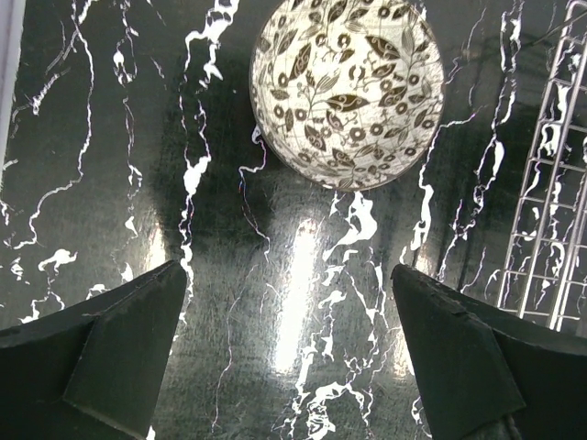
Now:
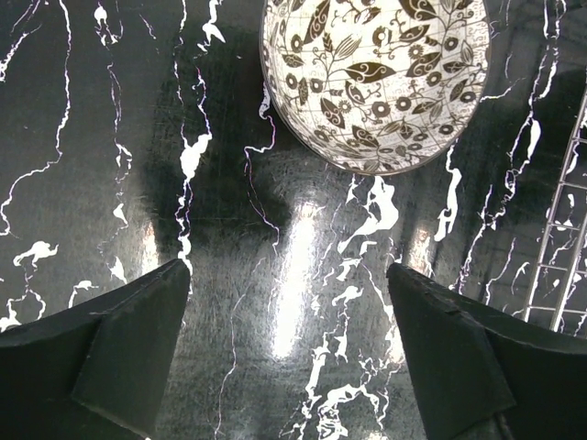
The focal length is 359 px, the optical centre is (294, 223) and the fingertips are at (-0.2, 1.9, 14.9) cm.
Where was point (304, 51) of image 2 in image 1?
[289, 86]
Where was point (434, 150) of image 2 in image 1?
[399, 169]
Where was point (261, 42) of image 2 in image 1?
[251, 83]
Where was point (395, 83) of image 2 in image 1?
[369, 112]
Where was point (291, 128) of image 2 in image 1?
[275, 152]
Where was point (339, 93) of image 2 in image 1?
[321, 121]
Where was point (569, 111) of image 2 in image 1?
[528, 134]
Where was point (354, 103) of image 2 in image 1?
[334, 129]
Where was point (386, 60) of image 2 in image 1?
[361, 92]
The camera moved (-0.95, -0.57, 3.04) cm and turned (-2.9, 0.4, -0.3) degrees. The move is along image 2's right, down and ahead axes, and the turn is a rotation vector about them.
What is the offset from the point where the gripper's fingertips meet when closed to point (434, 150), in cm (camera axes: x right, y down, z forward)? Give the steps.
Same point in image 1: (399, 169)
Lens distortion: small
Corrected for the turn = (399, 169) rotated by (2.9, -0.4, 0.3) degrees = (398, 151)
Parallax in x = 398 - 434 = -36 px
Pixels from centre = 398 - 294 = 104 px
Depth = (focal length · move right - pixels from centre · move ahead) / parallax = (359 · (-0.95) - 104 · 3.04) / (-36) = (-341.05 - 316.16) / (-36) = -657.21 / (-36) = 18.3 cm
Right of the camera = (x - centre x) · depth / focal length = (434 - 294) · 18.3 / 359 = 7.1 cm
Down from the camera = (y - centre y) · depth / focal length = (150 - 223) · 18.3 / 359 = -3.7 cm
From the fingertips = (right, down, depth) - fingertips = (7.1, -3.7, 18.3) - (-0.2, 1.9, 14.9) = (7.3, -5.6, 3.4) cm
Would closing now pinch that exact spot? no
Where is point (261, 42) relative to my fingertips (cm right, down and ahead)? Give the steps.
Same point in image 1: (251, 83)
Lens distortion: small
Corrected for the turn = (251, 83) rotated by (2.9, -0.4, 0.3) degrees = (248, 61)
Parallax in y = 61 - 42 = 19 px
Pixels from centre = 61 - 223 = -162 px
Depth = (focal length · move down - pixels from centre · move ahead) / parallax = (359 · (-0.57) - (-162) · 3.04) / 19 = (-204.63 - (-492.48)) / 19 = 287.85 / 19 = 15.2 cm
Right of the camera = (x - centre x) · depth / focal length = (261 - 294) · 15.2 / 359 = -1.4 cm
Down from the camera = (y - centre y) · depth / focal length = (42 - 223) · 15.2 / 359 = -7.7 cm
From the fingertips = (right, down, depth) - fingertips = (-1.4, -7.7, 15.2) - (-0.2, 1.9, 14.9) = (-1.2, -9.6, 0.3) cm
Would closing now pinch that exact spot? no
